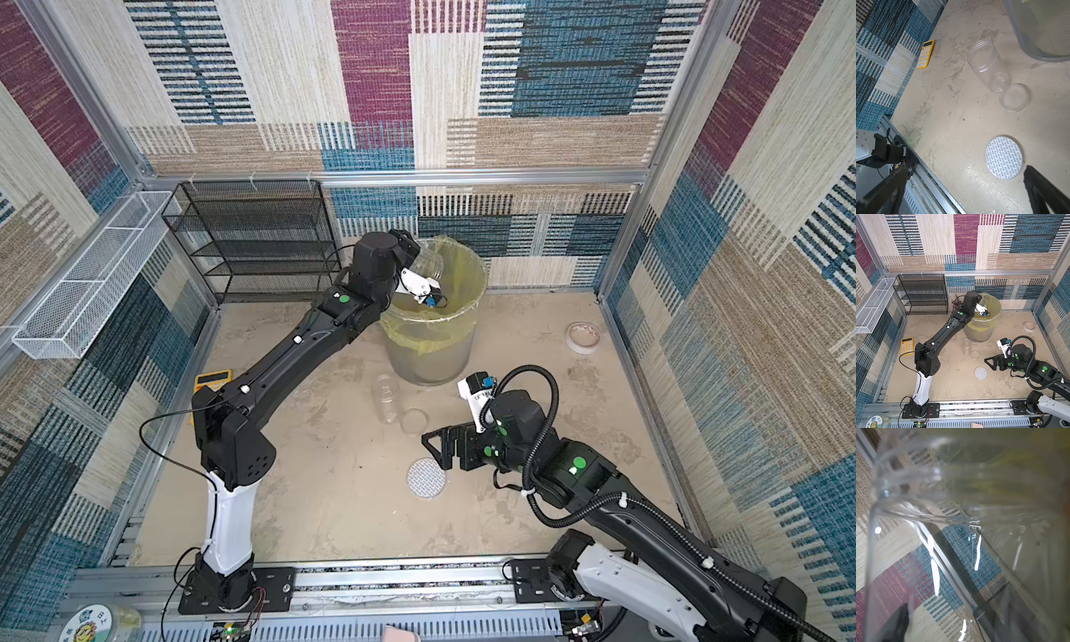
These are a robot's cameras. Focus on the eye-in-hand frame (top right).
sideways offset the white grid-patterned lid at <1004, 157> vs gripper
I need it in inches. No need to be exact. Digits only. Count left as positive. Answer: -3
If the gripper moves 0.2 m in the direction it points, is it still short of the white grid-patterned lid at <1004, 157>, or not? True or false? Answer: false
